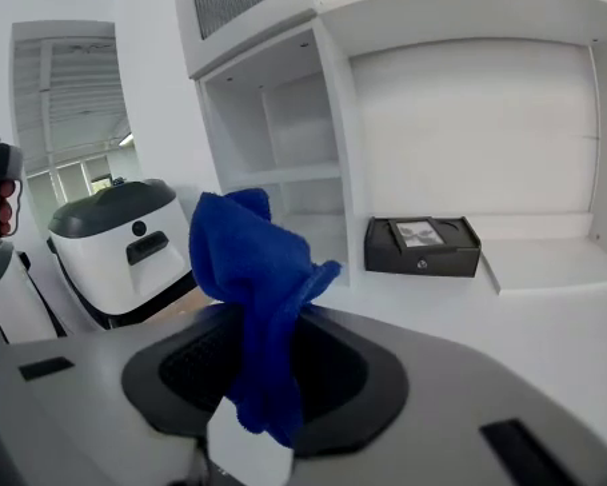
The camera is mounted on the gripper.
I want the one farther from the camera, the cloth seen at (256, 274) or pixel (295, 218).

Pixel (295, 218).

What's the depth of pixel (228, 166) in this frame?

About 0.413 m.

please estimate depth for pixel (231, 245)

About 0.097 m.

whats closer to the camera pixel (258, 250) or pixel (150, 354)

Pixel (150, 354).

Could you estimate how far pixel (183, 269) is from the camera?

About 0.726 m.

